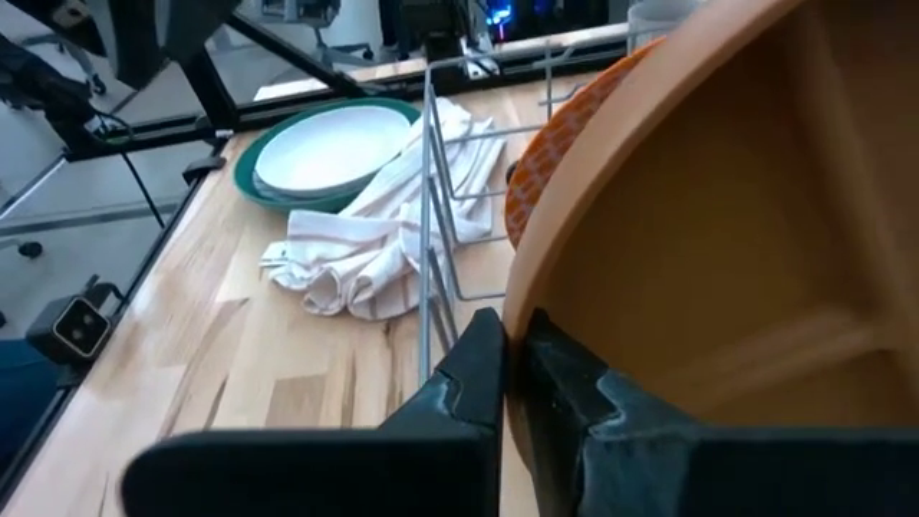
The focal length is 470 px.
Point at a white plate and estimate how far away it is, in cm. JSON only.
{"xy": [342, 142], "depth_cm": 58.9}
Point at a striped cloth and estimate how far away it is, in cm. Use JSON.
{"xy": [349, 277], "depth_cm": 38.9}
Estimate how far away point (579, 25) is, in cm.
265.1
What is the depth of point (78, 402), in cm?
39.5
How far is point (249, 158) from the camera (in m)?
0.603
